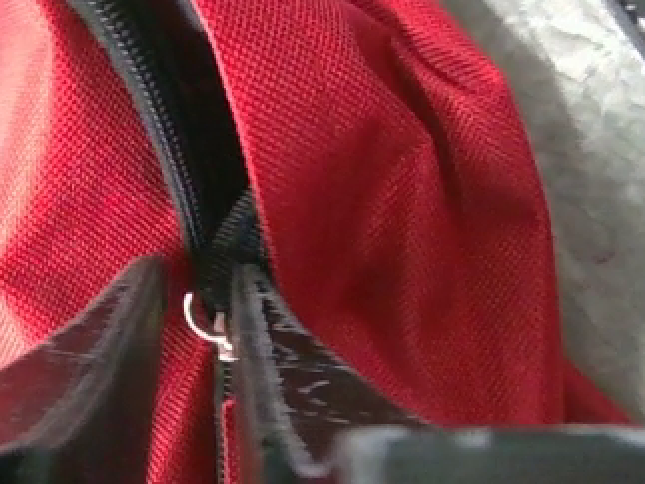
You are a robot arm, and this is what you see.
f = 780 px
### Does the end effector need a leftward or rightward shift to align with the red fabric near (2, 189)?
left

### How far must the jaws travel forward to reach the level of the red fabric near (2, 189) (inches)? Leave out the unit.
1

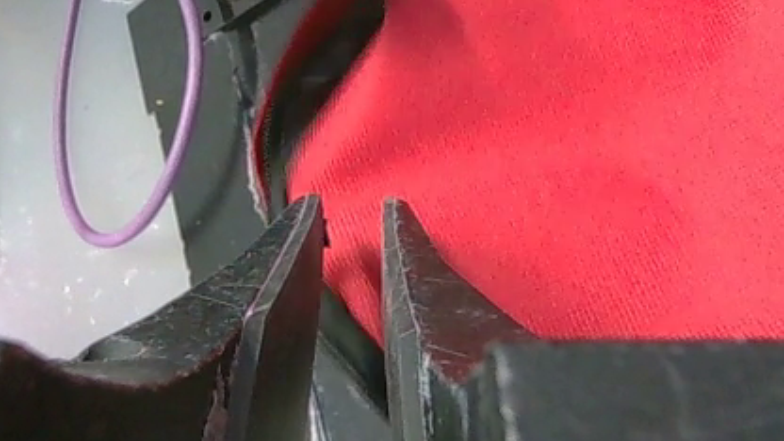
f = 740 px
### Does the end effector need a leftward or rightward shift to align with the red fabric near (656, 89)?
right

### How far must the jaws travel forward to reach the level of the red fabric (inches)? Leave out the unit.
1

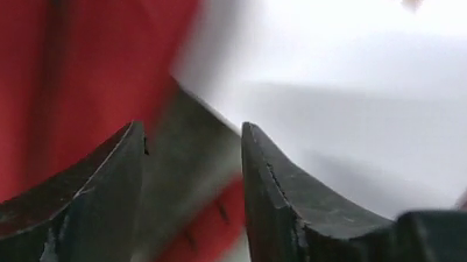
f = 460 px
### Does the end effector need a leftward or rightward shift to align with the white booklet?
right

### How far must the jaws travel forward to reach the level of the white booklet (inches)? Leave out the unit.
2

